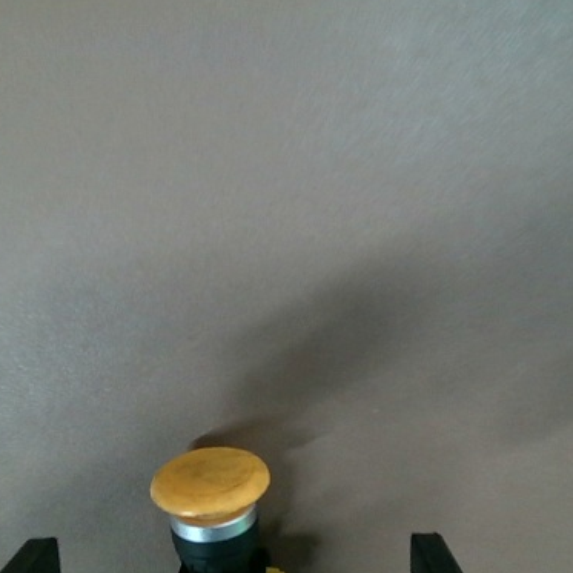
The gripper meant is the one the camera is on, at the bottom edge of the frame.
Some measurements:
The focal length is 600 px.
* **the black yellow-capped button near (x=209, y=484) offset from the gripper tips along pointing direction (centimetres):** 2.9
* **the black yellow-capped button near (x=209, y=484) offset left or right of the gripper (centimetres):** left by 1.0
